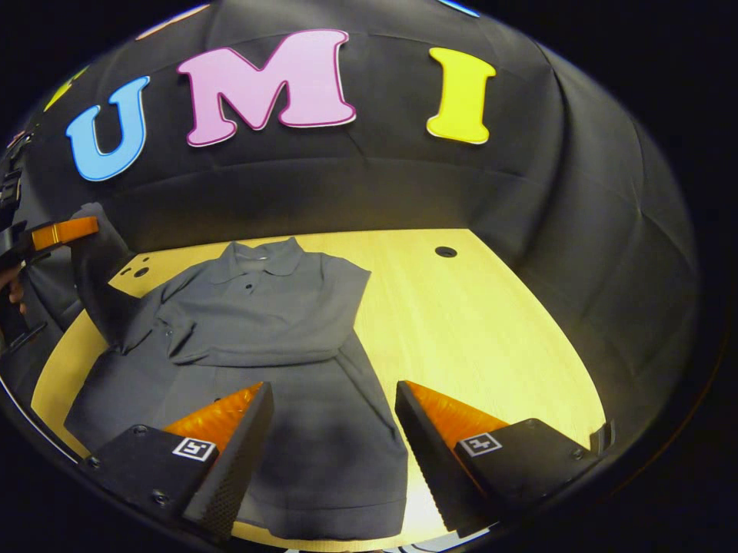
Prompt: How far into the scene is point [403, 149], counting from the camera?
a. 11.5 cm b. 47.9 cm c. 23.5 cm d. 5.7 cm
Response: b

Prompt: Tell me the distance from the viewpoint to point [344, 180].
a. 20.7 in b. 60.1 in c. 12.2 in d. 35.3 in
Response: a

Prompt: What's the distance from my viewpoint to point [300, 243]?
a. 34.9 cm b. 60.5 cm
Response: b

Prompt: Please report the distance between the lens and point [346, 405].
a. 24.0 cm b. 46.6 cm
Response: a

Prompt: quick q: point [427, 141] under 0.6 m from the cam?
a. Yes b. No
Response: a

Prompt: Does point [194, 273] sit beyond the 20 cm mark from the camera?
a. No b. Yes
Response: b

